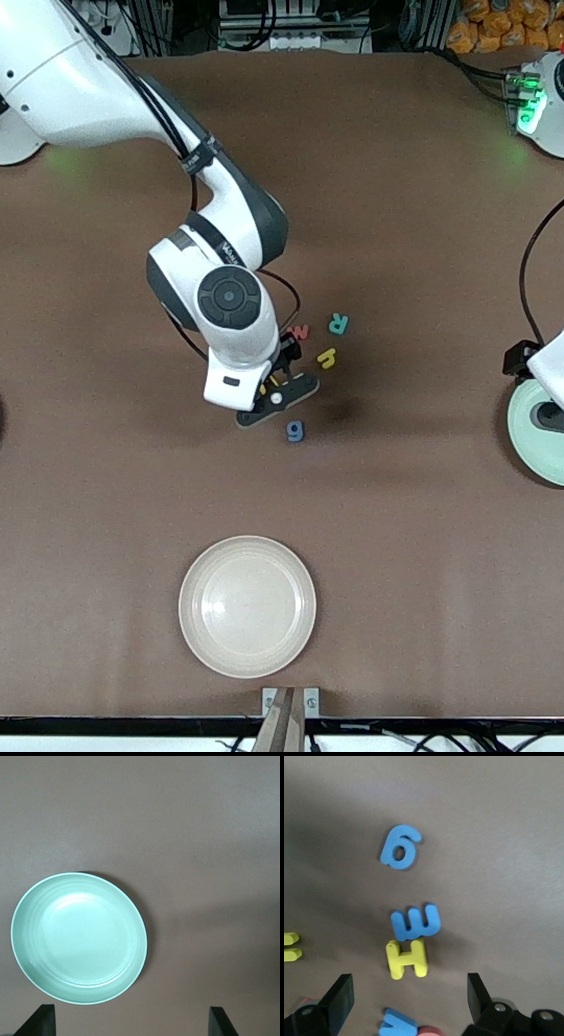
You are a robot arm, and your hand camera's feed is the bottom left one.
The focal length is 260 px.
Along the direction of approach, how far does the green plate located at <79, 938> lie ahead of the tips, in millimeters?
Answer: Close to 234 mm.
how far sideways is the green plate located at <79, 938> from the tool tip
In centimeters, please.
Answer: Roughly 9.5 cm to the left.
